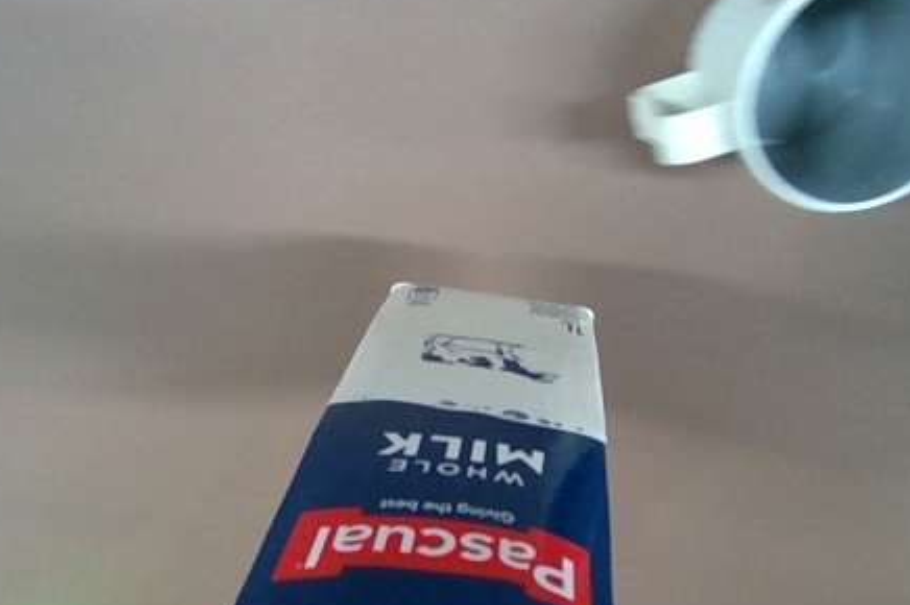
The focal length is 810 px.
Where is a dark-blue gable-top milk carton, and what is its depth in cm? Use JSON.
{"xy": [424, 595], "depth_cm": 13.4}
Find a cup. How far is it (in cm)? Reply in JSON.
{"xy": [848, 74], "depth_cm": 33.9}
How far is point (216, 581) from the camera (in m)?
0.51
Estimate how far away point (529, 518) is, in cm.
15.3
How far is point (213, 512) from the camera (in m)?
0.48
